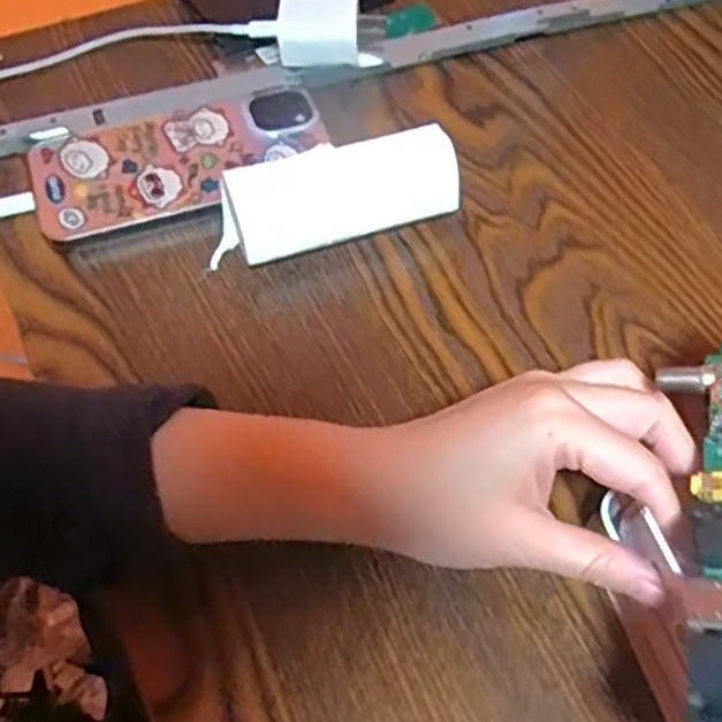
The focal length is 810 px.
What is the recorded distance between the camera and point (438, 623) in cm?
28.9

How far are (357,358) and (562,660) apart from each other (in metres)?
0.149

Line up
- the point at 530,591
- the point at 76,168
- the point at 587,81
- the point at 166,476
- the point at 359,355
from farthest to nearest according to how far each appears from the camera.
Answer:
the point at 587,81
the point at 76,168
the point at 359,355
the point at 530,591
the point at 166,476

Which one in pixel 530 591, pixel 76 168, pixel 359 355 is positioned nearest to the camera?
pixel 530 591

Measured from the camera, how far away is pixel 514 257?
38.1cm

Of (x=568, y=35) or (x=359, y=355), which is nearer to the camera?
(x=359, y=355)

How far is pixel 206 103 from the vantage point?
424mm

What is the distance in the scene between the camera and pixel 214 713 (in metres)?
0.275

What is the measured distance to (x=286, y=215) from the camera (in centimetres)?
37.0

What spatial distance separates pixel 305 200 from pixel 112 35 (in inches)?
7.06

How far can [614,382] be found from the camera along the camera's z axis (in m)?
0.279

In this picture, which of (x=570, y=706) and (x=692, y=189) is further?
(x=692, y=189)

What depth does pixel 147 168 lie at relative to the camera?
0.399 meters

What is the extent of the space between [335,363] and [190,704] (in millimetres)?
146

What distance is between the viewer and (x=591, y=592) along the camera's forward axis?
29.2 centimetres

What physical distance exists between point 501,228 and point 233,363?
0.477 feet

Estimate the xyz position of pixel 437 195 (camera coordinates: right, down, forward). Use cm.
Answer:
(3.6, -7.7, 37.7)

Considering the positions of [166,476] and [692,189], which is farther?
[692,189]

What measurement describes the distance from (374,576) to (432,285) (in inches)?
5.55

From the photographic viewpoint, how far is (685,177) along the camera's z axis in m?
0.407

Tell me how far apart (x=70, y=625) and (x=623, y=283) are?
2.025 feet

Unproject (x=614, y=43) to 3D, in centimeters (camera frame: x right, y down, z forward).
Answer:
(14.8, -18.6, 46.8)

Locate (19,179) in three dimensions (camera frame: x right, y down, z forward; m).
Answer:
(-0.164, -0.088, 0.404)
